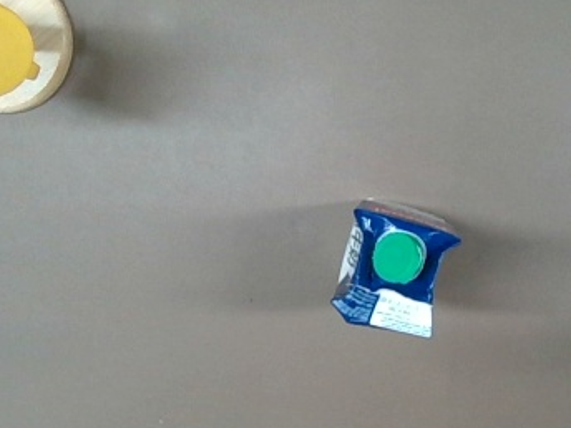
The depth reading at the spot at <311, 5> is 23.3 in.
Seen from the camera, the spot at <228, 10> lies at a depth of 23.8 in.
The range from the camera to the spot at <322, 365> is 23.8 in.
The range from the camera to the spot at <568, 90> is 21.9 in.
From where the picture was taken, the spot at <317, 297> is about 23.7 in away.
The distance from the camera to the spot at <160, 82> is 24.3 in.
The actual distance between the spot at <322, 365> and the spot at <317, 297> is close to 2.6 in.
